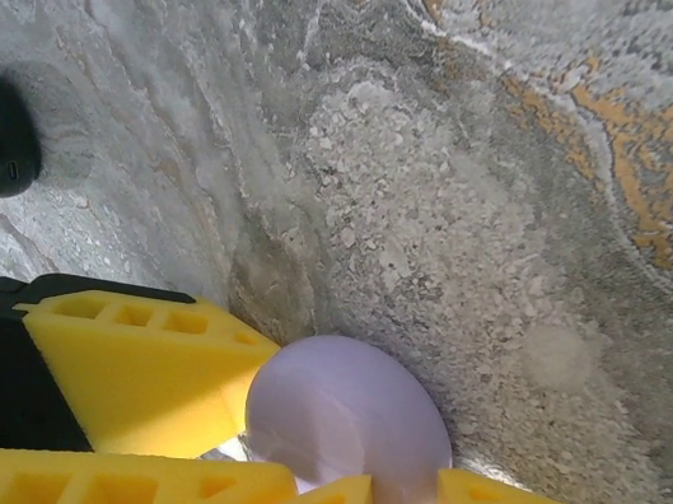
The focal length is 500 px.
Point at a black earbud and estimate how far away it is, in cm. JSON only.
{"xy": [15, 147], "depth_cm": 17.9}
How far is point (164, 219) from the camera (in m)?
0.148
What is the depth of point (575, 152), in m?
0.070
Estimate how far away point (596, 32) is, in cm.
6.4
